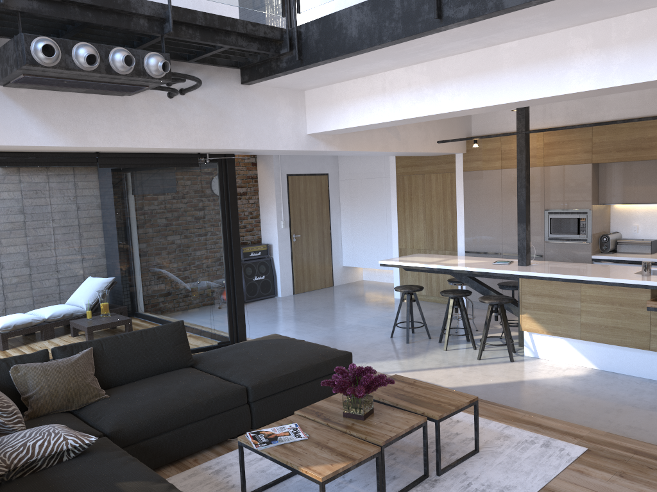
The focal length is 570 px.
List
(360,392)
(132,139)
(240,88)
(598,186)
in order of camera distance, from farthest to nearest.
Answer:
(598,186)
(240,88)
(132,139)
(360,392)

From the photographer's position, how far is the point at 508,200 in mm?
7707

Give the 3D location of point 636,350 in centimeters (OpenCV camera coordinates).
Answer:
(279, 87, 516)

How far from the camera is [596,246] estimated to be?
7.09 m

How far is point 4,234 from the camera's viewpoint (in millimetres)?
5112

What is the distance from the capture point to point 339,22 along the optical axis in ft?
14.5

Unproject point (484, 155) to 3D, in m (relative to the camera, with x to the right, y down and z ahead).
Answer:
(2.17, -1.38, 7.89)

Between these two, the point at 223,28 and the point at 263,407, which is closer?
the point at 263,407

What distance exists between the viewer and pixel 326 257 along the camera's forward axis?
34.8 feet

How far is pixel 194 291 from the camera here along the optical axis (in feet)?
19.5

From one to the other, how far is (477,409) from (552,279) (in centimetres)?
261

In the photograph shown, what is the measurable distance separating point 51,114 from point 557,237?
5912mm

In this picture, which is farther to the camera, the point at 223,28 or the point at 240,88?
the point at 240,88

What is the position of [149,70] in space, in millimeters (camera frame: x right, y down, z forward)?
(-1260, -1295, 3998)

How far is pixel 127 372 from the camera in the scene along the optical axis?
3923 mm

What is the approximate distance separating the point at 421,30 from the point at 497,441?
9.03ft

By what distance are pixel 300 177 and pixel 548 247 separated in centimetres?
448

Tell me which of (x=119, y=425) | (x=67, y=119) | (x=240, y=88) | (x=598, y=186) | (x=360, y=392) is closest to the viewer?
(x=360, y=392)

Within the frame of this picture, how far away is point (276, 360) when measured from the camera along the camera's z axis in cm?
425

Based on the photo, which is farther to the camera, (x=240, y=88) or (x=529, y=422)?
(x=240, y=88)

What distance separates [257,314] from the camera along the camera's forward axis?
858 centimetres

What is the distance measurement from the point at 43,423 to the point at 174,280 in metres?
2.67

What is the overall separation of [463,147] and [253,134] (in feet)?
12.0
